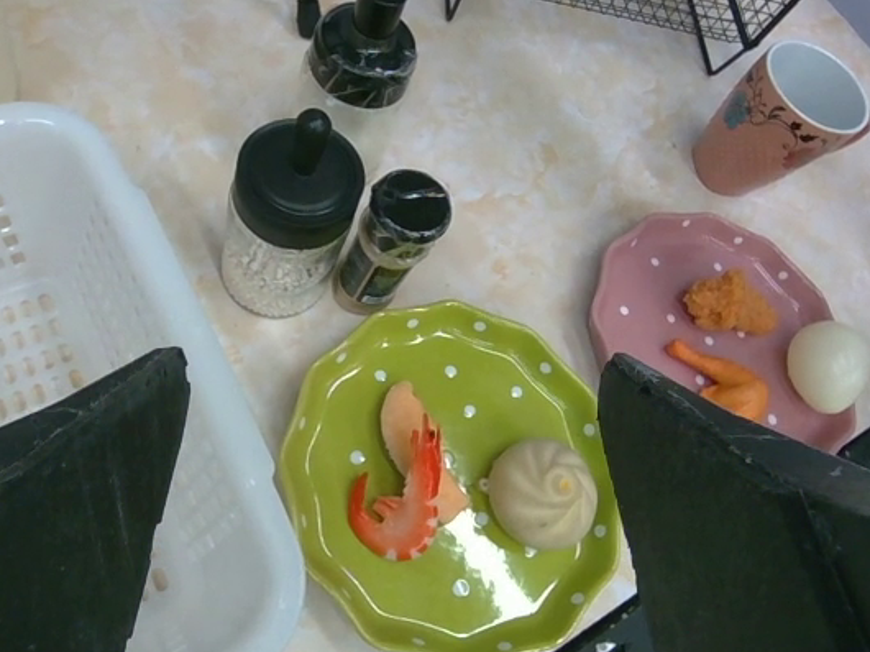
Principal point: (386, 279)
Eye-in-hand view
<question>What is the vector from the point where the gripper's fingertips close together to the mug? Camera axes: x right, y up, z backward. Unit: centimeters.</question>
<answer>(26.9, 12.7, -31.6)</answer>
